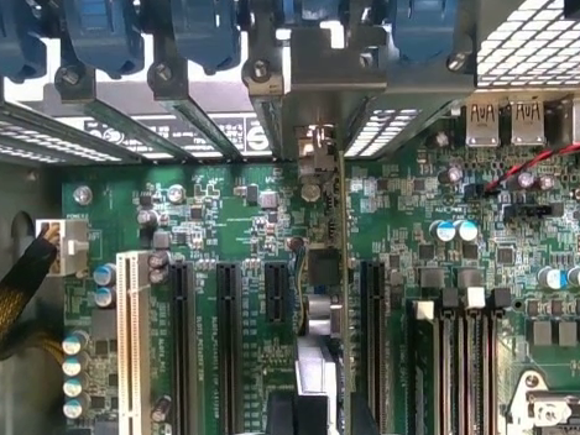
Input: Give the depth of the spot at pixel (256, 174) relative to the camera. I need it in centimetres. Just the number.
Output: 21.3
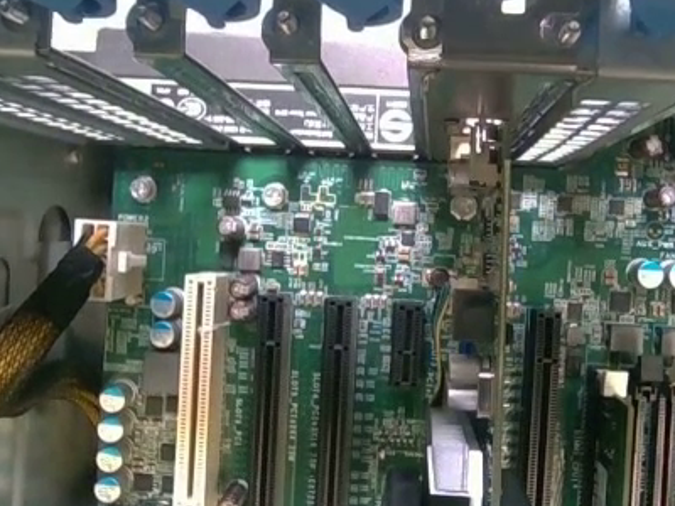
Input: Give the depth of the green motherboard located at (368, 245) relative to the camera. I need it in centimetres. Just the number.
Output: 20.7
